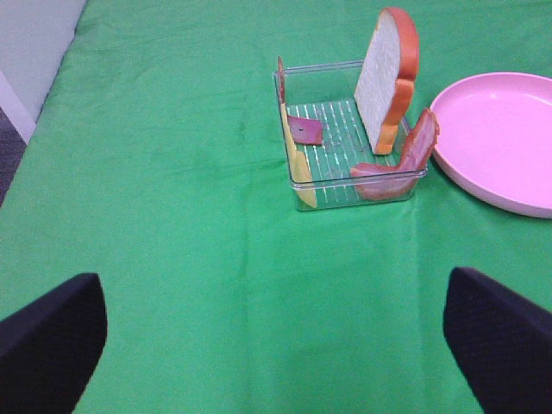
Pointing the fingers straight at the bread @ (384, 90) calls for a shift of 12.0 centimetres right and 0.9 centimetres up.
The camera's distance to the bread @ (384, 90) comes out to 44.8 centimetres.
